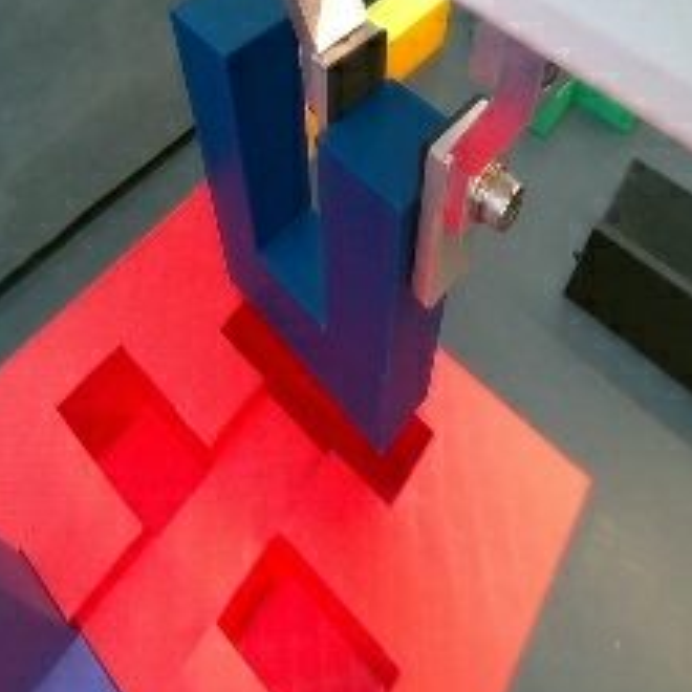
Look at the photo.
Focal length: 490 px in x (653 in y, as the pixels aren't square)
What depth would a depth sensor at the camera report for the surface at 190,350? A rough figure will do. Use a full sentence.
The surface at 190,350 appears at a camera distance of 23cm.
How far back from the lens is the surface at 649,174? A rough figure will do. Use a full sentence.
The distance between the lens and the surface at 649,174 is 33cm.
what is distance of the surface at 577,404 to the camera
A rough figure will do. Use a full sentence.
The surface at 577,404 has a depth from the camera of 29cm.
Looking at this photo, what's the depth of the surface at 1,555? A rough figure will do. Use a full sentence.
The camera is separated from the surface at 1,555 by 16cm.
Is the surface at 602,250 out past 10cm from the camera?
Yes.
